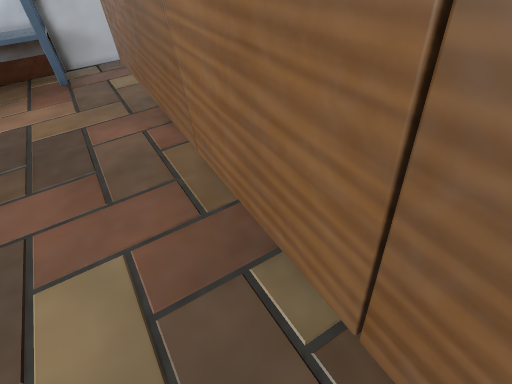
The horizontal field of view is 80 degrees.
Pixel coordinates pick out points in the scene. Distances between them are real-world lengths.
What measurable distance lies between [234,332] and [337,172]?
31.2 cm

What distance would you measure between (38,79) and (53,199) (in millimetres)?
1182

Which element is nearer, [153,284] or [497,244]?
[497,244]

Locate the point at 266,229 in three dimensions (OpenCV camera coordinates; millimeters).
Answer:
(15, 52, 420)

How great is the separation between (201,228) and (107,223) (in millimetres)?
207

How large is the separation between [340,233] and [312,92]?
118 millimetres

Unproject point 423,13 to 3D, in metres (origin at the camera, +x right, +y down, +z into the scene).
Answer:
(0.073, -0.078, 0.133)

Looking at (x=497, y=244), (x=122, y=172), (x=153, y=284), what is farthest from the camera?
(x=122, y=172)

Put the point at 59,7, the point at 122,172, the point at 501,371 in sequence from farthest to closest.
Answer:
the point at 59,7 > the point at 122,172 > the point at 501,371

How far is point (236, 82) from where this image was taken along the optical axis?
329 mm

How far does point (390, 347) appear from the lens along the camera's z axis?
0.832 feet

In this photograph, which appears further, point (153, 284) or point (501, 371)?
point (153, 284)

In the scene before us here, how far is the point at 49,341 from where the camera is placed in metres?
0.446

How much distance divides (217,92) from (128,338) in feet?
1.214

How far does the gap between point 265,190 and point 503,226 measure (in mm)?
255

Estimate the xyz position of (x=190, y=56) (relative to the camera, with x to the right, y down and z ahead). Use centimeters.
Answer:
(-9.4, -19.4, 43.4)

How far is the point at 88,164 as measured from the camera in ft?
2.741

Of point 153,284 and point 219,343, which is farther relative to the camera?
point 153,284

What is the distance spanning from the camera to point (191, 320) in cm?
45.4

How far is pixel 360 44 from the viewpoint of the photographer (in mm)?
168

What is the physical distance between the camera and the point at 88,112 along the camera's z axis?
1135 millimetres

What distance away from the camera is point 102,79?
144.9cm

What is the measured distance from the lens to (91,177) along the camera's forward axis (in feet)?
2.572
